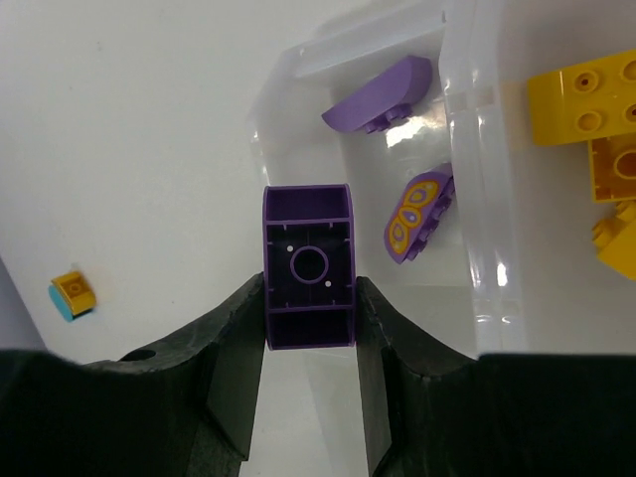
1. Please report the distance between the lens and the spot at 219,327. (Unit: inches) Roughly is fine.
4 inches
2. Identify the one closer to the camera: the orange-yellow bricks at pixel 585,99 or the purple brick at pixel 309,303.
The purple brick
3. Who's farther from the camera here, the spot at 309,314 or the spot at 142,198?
The spot at 142,198
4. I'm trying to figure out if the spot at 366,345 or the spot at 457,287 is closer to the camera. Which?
The spot at 366,345
